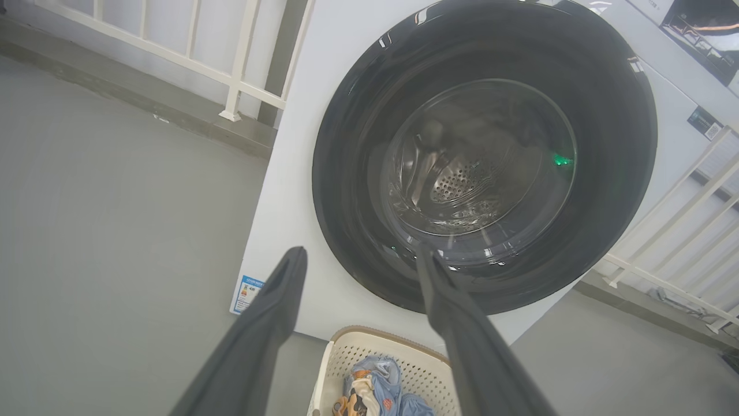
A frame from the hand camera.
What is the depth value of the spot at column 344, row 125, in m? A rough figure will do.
About 0.36 metres.

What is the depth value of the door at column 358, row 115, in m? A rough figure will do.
About 0.36 metres.

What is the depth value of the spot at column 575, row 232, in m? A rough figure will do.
About 0.45 metres.

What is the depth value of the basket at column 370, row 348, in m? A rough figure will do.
About 0.56 metres.

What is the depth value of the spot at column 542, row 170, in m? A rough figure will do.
About 0.44 metres.

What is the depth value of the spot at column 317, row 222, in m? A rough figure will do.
About 0.46 metres.

